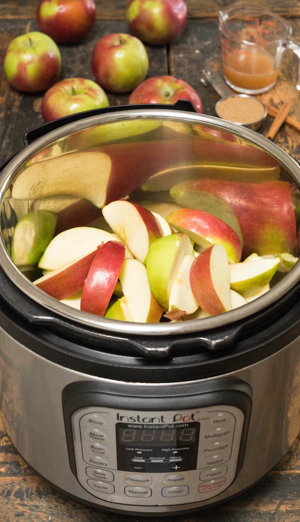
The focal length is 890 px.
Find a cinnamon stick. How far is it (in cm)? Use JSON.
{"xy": [278, 120], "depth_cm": 97.5}
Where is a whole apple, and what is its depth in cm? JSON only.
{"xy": [165, 92], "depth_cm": 96.8}
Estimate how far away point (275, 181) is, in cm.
71.7
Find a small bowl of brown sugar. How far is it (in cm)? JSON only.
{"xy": [242, 111], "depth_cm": 96.5}
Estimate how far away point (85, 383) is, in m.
0.602
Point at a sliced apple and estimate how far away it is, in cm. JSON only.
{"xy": [73, 245], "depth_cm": 73.1}
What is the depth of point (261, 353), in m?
0.602
